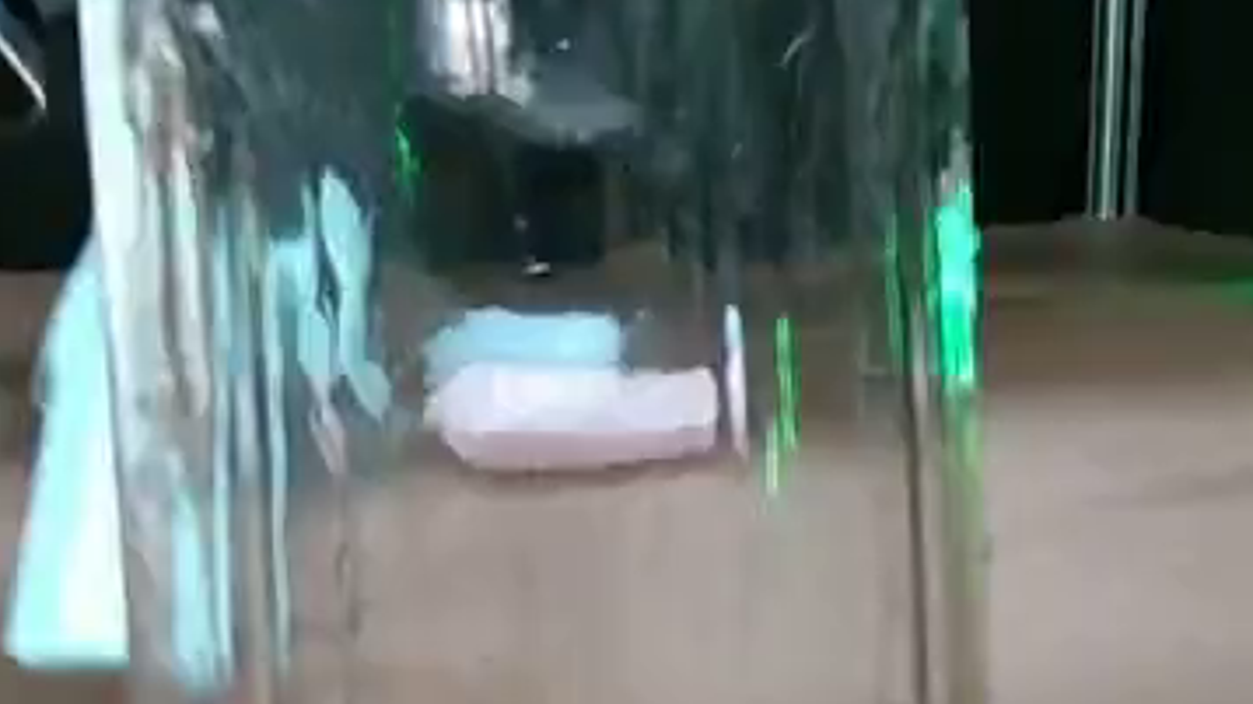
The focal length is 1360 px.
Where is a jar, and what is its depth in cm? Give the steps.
Position in the image: (540, 239)
Opposite edges: (121, 445), (974, 417)
Size in the image = sqrt((974 - 121)^2 + (445 - 417)^2) = 853 px
Real size: about 7.6 cm
Depth = focal length * real size / size in the image = 1360 * 7.6 / 853 = 12.1 cm
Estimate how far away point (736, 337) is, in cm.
11.7
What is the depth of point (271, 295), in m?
0.112
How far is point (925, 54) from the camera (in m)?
0.118
